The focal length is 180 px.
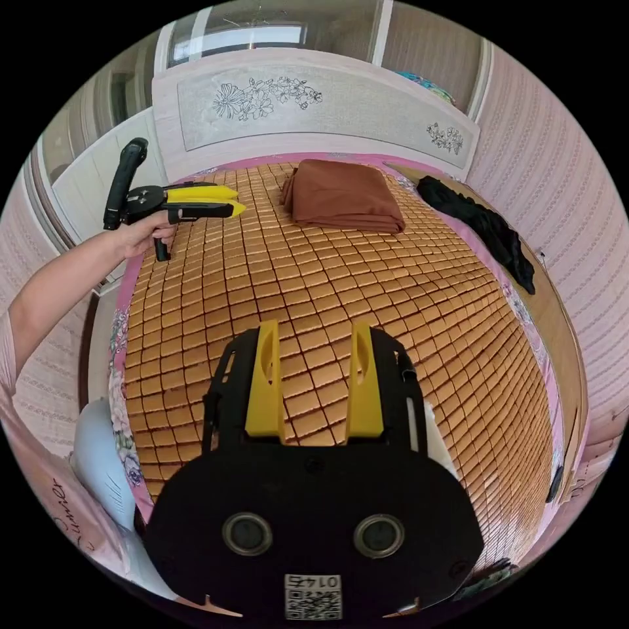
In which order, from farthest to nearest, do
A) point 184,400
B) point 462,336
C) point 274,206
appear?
point 274,206, point 462,336, point 184,400

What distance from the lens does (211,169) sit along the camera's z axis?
0.477 m

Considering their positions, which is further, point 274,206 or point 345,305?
point 274,206

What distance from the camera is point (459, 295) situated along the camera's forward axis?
10.39 inches

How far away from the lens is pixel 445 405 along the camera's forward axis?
7.39 inches

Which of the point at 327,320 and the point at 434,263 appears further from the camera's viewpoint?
the point at 434,263

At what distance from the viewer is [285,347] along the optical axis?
20.6 cm

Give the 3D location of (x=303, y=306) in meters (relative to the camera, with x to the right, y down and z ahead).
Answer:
(-0.012, -0.017, 0.232)

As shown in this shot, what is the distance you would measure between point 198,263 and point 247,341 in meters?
0.244

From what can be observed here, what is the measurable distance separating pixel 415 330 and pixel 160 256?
1.401ft

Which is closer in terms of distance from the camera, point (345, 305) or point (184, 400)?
point (184, 400)

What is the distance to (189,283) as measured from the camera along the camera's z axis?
23.9cm

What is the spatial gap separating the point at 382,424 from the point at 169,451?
23.0 cm

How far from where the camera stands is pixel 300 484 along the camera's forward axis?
38mm

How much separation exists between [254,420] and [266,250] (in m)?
0.266

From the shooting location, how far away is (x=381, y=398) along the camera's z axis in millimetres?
68

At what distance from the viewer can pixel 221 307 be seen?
0.226 meters

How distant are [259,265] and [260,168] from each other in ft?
1.553

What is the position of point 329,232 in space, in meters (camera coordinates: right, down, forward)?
(0.031, -0.156, 0.309)

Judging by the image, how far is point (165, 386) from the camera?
171 mm

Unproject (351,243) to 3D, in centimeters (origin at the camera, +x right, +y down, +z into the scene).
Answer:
(6.8, -13.3, 30.0)

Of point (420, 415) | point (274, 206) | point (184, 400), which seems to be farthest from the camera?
point (274, 206)

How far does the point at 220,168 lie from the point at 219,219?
0.395 meters
